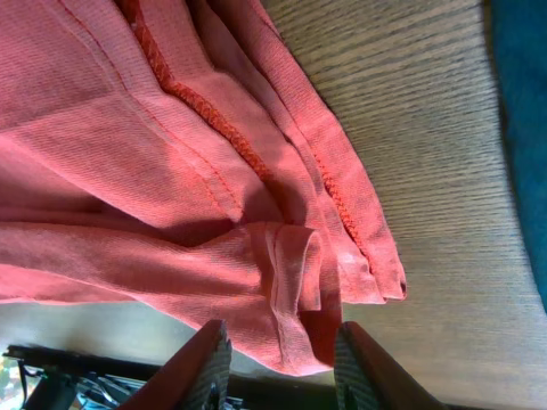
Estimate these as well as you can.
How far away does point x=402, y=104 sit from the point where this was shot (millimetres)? Close to 101 mm.
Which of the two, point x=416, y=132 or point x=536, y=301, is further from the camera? Point x=536, y=301 is more distant.
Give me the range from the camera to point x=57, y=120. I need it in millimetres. I'd estimate 111 mm.
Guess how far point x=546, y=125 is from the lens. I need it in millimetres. Roughly 87 mm from the viewpoint.
